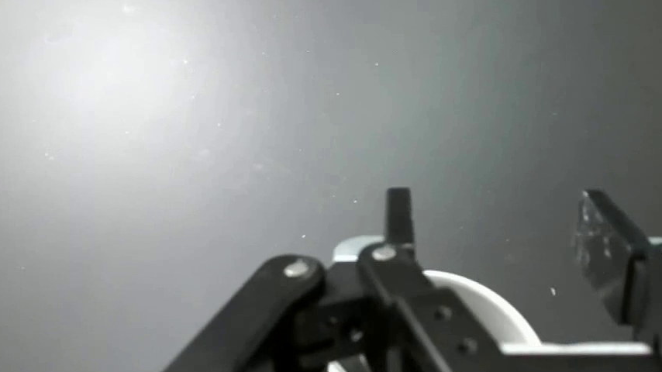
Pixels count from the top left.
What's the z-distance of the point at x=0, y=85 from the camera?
approx. 16.5 inches
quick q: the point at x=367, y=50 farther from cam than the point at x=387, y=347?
yep
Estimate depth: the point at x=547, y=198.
approx. 13.8 inches
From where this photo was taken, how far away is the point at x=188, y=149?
approx. 15.1 inches
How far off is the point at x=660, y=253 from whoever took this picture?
approx. 4.7 inches
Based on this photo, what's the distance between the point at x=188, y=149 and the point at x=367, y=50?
approx. 5.7 inches
